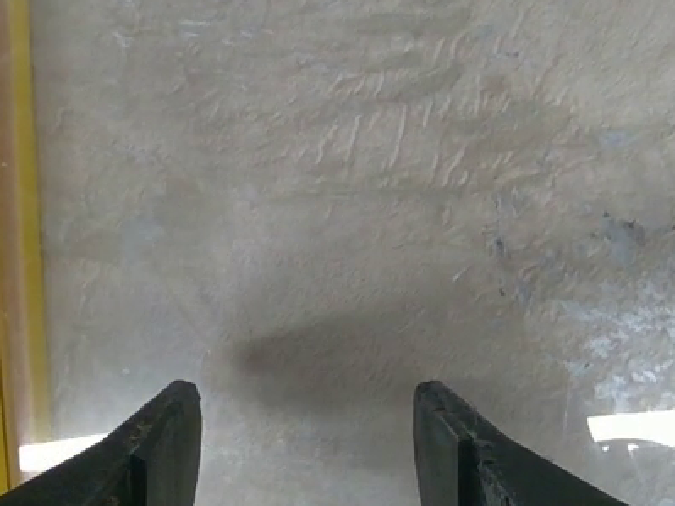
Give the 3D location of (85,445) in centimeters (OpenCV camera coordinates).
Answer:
(-6.1, 4.6, 17.2)

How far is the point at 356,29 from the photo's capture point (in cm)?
14.2

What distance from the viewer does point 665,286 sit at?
5.53 inches

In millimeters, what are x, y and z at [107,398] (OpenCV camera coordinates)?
(-54, 34, 168)

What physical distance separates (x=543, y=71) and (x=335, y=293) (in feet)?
0.190

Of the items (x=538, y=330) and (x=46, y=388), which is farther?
(x=46, y=388)

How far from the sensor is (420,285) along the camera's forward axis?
149 mm

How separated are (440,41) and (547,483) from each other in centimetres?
8.4

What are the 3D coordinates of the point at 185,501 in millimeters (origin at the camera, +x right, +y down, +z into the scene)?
(-27, 44, 126)

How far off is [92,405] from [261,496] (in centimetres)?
4.5

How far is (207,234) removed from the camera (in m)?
0.156

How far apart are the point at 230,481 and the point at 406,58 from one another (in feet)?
0.327

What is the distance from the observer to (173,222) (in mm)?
157

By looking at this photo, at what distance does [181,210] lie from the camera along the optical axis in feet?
0.511

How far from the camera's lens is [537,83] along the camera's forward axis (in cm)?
13.8

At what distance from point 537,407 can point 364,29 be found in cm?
8.2

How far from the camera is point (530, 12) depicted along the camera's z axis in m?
0.136

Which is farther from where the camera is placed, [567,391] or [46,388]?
[46,388]

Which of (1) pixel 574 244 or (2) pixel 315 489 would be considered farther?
(2) pixel 315 489

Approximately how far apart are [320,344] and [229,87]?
5.6cm

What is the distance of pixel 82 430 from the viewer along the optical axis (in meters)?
0.171
